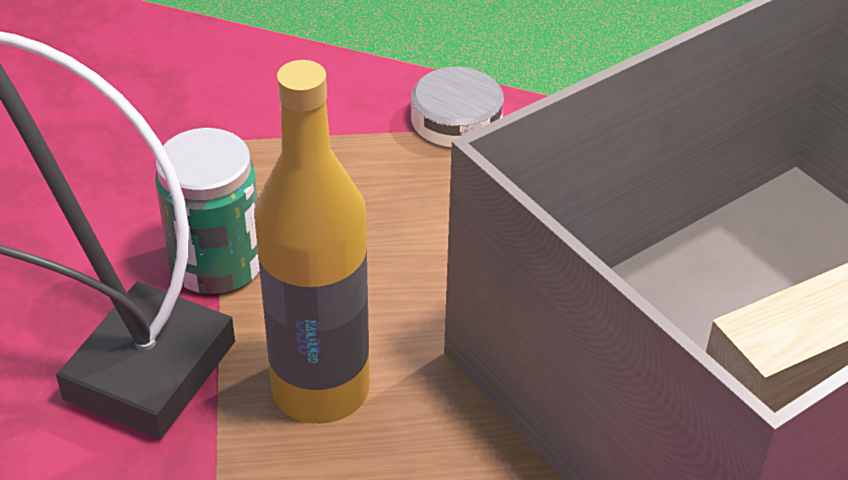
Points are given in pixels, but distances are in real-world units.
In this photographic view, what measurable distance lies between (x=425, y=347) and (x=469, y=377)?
0.05m

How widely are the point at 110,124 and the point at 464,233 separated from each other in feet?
1.50

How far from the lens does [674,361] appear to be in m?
0.82

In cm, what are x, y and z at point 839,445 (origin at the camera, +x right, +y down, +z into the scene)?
(25.6, 12.7, 85.0)

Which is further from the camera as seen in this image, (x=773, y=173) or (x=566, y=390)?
(x=773, y=173)

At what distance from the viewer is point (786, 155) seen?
1227 mm

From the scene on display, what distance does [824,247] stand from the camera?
1177 millimetres

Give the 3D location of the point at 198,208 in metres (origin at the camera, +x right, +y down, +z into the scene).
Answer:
(-0.173, -0.024, 1.059)

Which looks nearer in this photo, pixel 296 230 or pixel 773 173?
pixel 296 230

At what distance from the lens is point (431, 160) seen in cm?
125.5

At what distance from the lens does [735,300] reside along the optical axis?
3.711 ft

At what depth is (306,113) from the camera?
858 millimetres

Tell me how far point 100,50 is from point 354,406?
526 millimetres

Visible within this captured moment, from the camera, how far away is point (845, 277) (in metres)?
1.05

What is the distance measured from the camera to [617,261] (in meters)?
1.16

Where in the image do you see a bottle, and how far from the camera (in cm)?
(312,262), 91.7 cm

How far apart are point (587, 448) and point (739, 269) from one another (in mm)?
278

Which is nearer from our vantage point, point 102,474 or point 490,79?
point 102,474
